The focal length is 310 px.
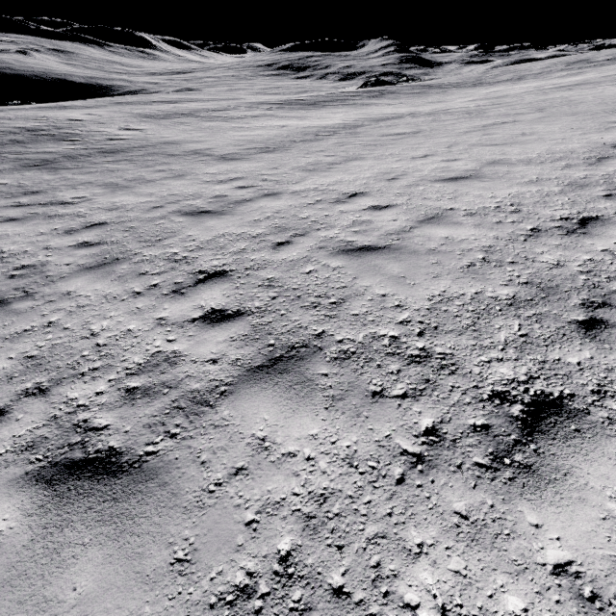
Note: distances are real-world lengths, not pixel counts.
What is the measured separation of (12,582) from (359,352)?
2870 mm

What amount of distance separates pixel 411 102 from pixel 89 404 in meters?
34.2

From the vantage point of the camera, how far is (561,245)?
4.29 m

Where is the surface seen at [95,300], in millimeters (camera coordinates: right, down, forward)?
(-3031, -103, 4398)

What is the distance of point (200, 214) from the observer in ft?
22.9

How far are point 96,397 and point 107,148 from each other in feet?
50.5

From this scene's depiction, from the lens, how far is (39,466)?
2432 millimetres

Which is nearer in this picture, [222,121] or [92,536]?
[92,536]

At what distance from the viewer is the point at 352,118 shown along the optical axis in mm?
20250

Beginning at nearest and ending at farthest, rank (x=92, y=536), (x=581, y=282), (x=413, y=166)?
(x=92, y=536) < (x=581, y=282) < (x=413, y=166)

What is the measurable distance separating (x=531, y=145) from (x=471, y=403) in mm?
10000

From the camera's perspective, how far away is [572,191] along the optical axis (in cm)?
585

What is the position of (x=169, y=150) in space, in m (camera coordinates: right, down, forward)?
(-5.96, -6.79, 13.28)

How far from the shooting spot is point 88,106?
2073 inches

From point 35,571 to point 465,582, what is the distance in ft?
8.32

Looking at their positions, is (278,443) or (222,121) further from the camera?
(222,121)

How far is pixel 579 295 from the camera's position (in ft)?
11.2

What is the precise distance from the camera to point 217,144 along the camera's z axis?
14102 millimetres

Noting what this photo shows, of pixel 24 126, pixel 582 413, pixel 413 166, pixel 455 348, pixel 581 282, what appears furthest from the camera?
pixel 24 126

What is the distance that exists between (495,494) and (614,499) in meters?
0.68

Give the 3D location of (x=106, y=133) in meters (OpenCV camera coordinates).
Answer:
(-11.25, -9.75, 17.19)

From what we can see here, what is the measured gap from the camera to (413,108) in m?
23.9
